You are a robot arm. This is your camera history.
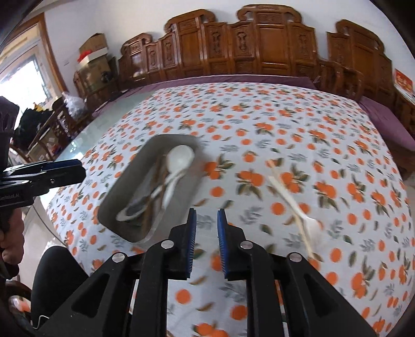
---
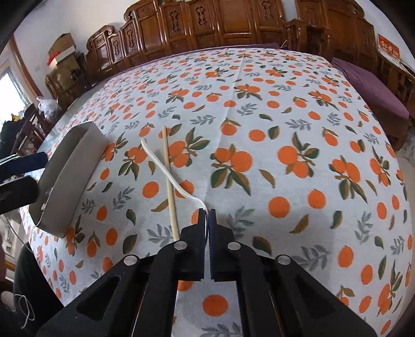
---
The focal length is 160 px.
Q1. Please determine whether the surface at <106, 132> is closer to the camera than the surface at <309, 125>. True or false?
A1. false

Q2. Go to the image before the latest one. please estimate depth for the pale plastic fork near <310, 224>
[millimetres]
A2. I'd say 188 mm.

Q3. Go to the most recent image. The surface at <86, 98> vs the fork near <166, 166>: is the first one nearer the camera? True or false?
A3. false

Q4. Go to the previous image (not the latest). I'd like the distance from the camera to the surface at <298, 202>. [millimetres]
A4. It's 218 mm away.

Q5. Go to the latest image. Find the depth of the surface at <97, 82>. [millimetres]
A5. I'd estimate 1342 mm.

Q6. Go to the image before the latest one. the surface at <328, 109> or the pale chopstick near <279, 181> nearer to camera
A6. The pale chopstick near <279, 181>, it seems.

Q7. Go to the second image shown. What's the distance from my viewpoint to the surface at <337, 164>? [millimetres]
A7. 140 mm, roughly.

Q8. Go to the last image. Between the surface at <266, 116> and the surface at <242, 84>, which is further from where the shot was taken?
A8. My answer is the surface at <242, 84>.

